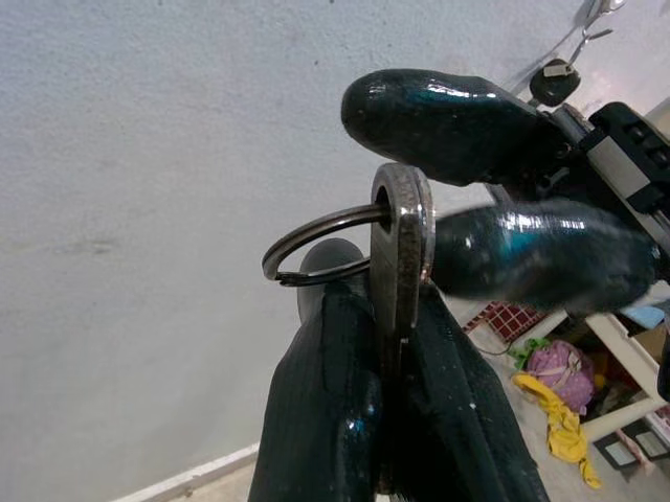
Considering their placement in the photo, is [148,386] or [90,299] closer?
[90,299]

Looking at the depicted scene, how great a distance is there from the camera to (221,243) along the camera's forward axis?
331 millimetres

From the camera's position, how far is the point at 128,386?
410 mm

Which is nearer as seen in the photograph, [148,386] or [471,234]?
[471,234]

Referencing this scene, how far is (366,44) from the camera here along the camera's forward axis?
27.2 centimetres

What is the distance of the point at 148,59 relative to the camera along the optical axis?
0.206m

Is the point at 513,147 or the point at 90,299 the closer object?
the point at 513,147

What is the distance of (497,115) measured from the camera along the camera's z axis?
0.429ft

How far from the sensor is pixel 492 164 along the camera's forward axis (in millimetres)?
142

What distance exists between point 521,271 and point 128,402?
452 millimetres

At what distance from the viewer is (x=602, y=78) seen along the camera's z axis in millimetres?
472

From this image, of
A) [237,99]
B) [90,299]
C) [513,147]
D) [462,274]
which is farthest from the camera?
[90,299]

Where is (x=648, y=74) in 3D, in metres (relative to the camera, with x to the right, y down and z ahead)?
(0.390, -0.223, 0.534)

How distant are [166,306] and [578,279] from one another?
329 mm

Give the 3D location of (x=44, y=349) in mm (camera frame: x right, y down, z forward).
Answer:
(-218, 73, 313)

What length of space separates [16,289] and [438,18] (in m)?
0.325

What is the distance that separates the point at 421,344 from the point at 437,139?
0.076 meters

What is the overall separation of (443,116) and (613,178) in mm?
60

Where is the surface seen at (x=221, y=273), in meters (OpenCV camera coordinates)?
(-0.099, 0.019, 0.359)

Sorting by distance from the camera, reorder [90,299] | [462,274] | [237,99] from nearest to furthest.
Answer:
[462,274], [237,99], [90,299]

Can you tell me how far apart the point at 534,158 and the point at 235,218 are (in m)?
0.227

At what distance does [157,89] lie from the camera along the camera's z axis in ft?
0.719

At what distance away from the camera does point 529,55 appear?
0.369 m
